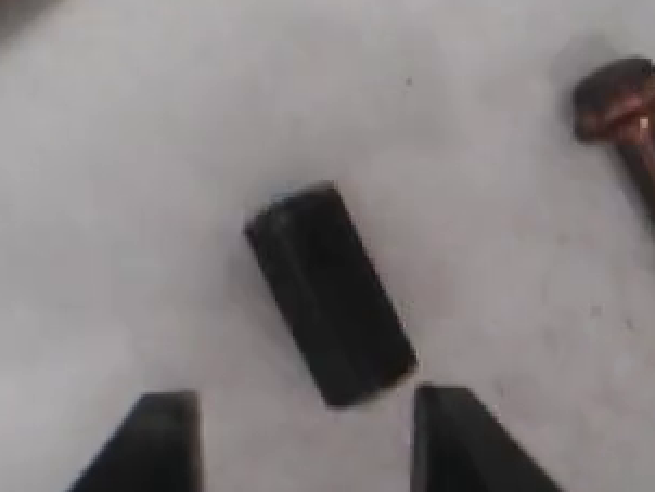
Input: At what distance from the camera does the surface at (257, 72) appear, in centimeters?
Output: 19.2 centimeters.
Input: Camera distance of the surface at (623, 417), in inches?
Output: 8.5 inches or so.
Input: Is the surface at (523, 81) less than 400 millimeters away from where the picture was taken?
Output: yep
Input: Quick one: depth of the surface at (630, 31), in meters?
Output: 0.216 meters, roughly.
